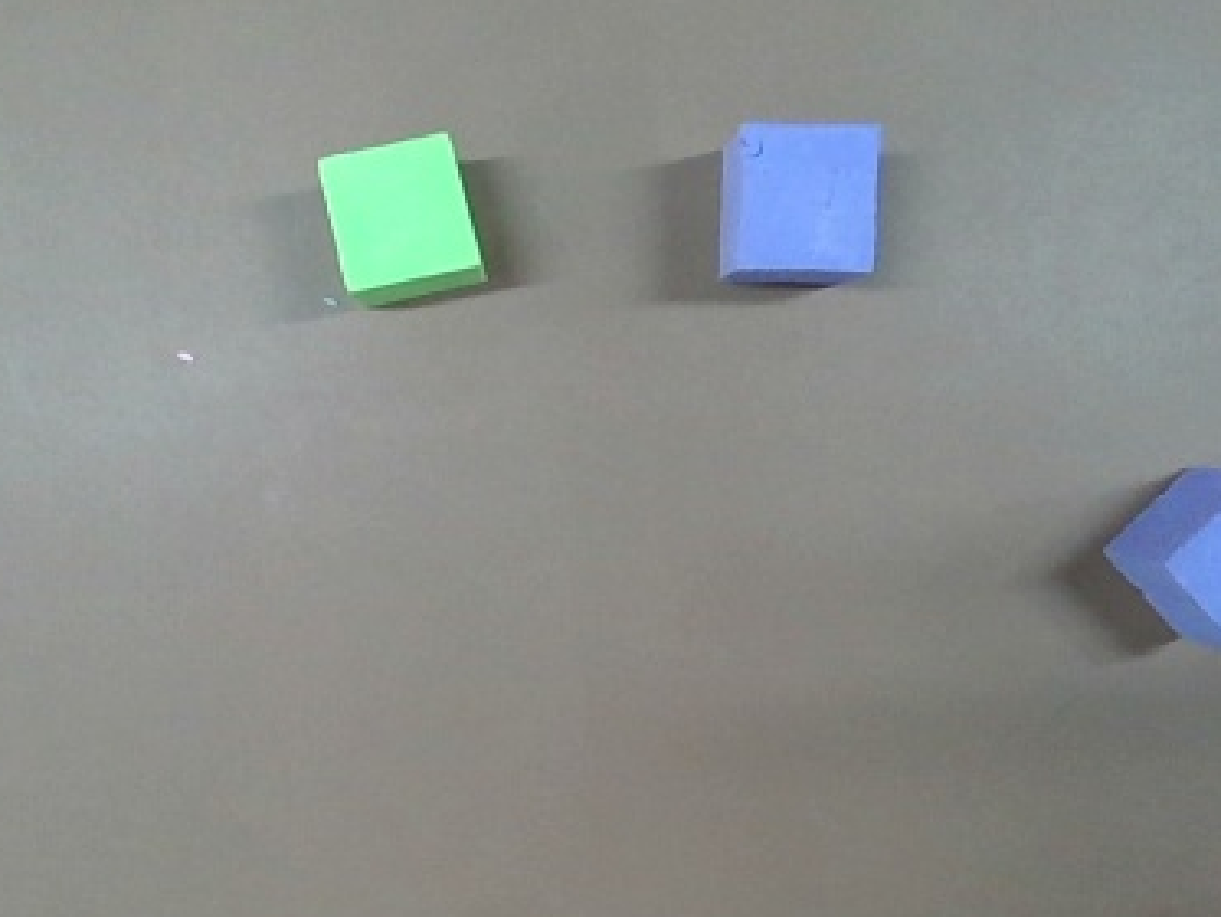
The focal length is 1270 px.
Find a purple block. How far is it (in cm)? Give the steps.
Pixel: (797, 181)
Edges: (800, 122), (800, 283)
Apparent size = 283 - 122 = 161 px
Actual size ≈ 6.7 cm
Depth = focal length * actual size / apparent size = 1270 * 6.7 / 161 = 52.9 cm
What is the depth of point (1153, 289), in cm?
60.3
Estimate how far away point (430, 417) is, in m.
0.62
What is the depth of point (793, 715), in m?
0.63
